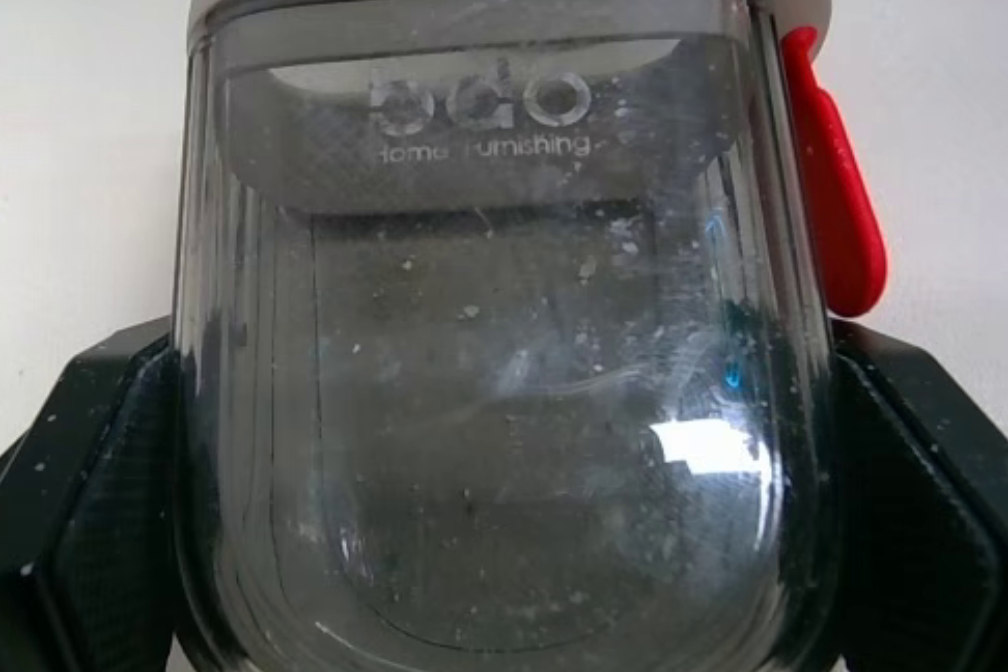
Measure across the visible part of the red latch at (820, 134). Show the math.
Physical span ≈ 3.2 cm
Opposite edges: (795, 30), (865, 311)
Apparent span = √((865 − 795)² + (311 − 30)²) = 290 px
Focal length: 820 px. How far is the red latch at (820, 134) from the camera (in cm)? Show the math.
Distance from the camera = focal length × physical span ÷ apparent span = 820 × 3.2 ÷ 290 = 9.0 cm
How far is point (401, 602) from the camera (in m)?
0.073
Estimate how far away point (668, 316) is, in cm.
7.5
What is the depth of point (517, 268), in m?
0.078
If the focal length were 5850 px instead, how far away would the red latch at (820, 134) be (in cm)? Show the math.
Distance from the camera = focal length × physical span ÷ apparent span = 5850 × 3.2 ÷ 290 = 64.6 cm
